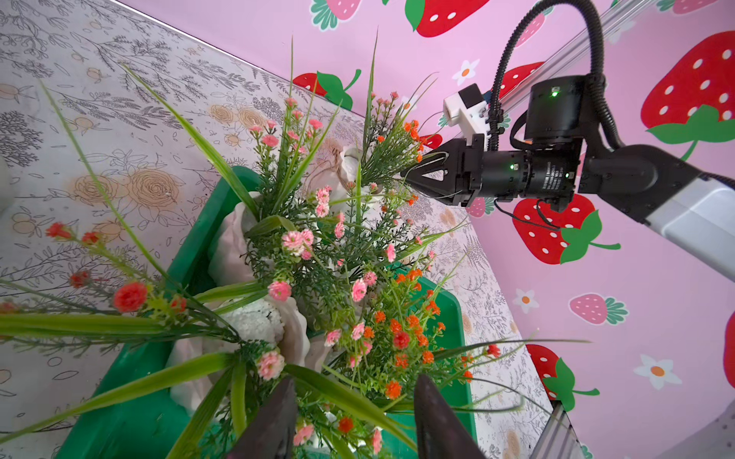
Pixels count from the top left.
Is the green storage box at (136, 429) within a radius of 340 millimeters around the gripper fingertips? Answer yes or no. Yes.
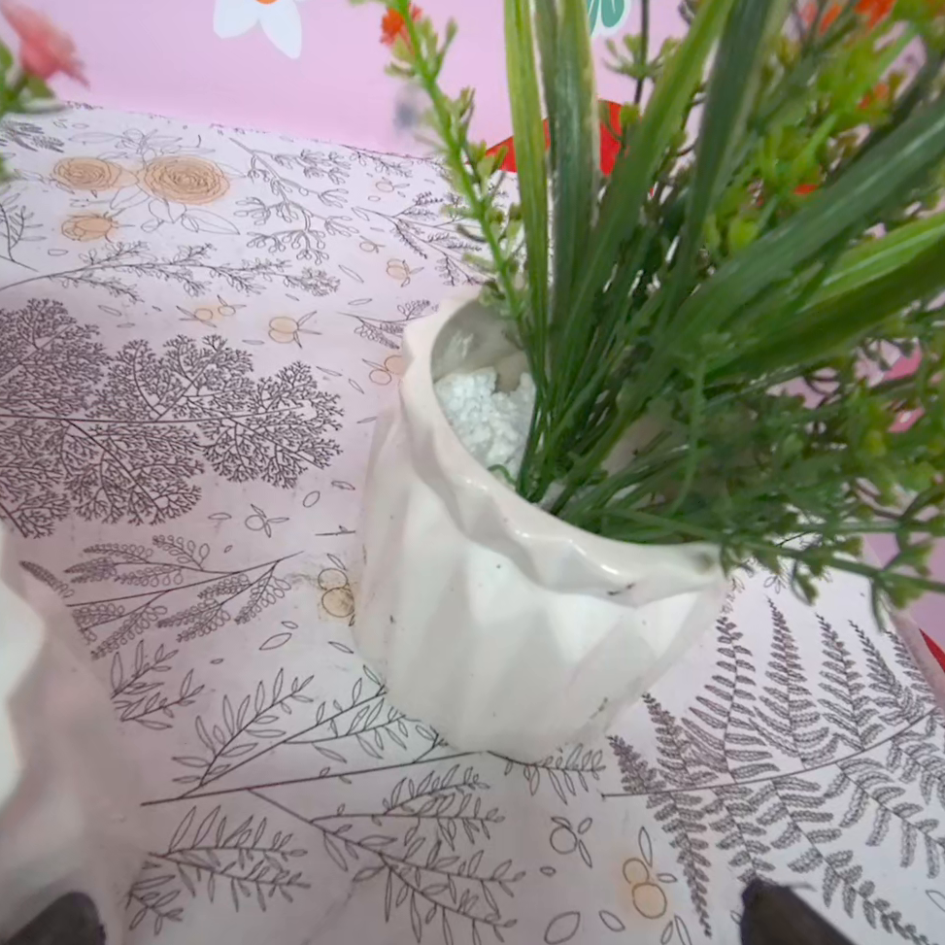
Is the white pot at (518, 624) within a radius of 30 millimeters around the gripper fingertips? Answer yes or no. No.
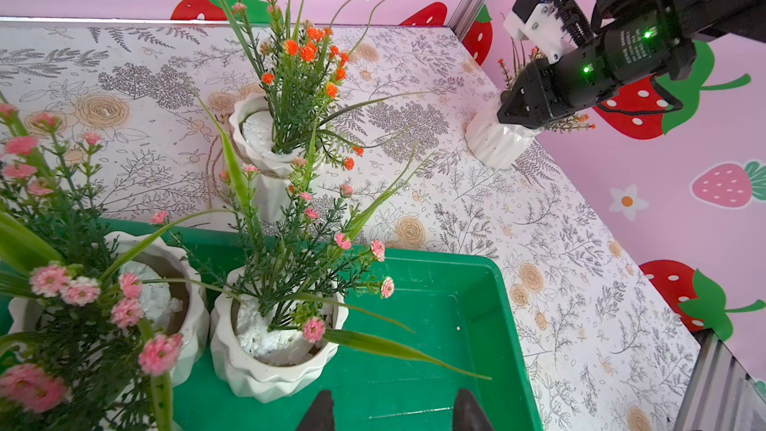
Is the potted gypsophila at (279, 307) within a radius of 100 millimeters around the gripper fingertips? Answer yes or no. No.
